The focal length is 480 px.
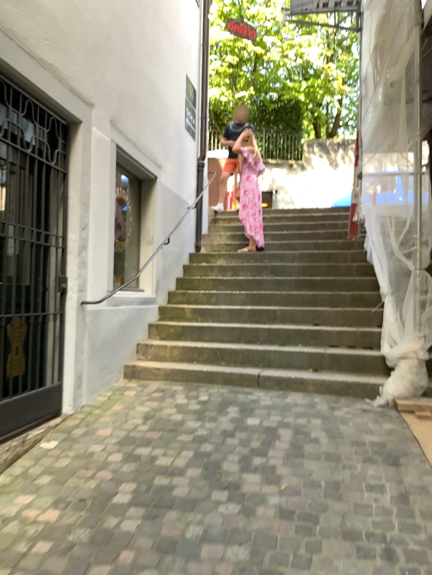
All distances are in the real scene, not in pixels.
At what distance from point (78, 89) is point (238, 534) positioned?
304cm

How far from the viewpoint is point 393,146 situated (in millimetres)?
3770

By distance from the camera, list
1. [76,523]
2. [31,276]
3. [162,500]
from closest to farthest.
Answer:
[76,523] < [162,500] < [31,276]

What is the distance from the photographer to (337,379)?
4031 millimetres

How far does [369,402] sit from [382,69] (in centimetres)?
263

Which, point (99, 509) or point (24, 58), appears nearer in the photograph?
point (99, 509)

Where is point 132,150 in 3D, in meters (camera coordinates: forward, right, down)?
(4.69, -0.82, -1.31)

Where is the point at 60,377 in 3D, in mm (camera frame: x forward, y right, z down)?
(3490, -1126, 661)

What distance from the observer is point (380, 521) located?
2.16 m

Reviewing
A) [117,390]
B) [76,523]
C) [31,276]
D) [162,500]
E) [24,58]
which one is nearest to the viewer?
[76,523]

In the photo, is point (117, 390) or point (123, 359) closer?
point (117, 390)

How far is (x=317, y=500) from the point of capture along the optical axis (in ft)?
7.64

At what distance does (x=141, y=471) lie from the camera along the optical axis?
2631 mm

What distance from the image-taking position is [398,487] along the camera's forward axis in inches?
95.3

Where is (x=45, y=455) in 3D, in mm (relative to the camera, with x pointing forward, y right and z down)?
(2840, -1009, 1000)

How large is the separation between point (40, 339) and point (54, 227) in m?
0.80

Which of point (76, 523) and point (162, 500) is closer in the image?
point (76, 523)

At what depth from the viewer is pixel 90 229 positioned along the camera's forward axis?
3697 millimetres

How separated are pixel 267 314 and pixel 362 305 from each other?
0.97m

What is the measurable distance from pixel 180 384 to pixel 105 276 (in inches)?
43.7

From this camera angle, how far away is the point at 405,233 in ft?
12.9

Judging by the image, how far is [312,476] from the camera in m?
2.55

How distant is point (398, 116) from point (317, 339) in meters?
2.04
